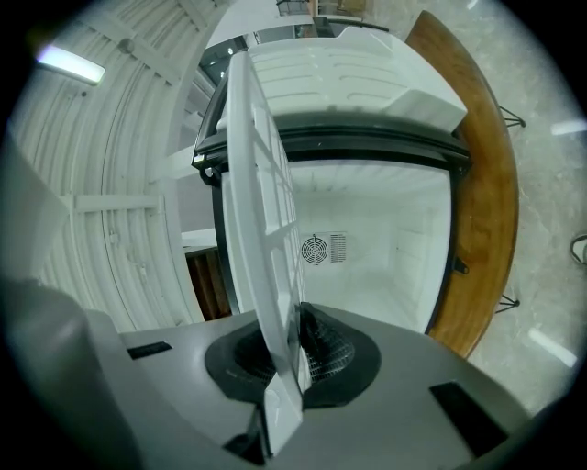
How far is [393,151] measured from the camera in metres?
0.151

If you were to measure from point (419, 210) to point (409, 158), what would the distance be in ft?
0.585

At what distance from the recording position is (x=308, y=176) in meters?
0.238

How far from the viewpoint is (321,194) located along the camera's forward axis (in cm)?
38.2

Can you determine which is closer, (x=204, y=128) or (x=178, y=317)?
(x=204, y=128)

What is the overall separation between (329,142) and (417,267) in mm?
345

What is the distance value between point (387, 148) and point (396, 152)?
0.024 metres

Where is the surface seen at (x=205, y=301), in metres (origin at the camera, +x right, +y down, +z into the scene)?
(-1.429, 1.041, 1.856)

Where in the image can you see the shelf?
(261, 211)

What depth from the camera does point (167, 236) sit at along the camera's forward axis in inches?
50.23

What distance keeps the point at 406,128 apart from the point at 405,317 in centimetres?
40.7

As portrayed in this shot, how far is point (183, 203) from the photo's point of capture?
1741 millimetres

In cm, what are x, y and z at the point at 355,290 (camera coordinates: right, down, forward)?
(19.1, 17.5, 40.9)

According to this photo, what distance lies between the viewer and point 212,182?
0.206 meters

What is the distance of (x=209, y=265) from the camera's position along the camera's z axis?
2.006 m

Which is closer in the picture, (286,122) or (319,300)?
(286,122)

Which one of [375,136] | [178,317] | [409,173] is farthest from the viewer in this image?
[178,317]

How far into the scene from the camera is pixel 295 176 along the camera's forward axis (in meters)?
0.237
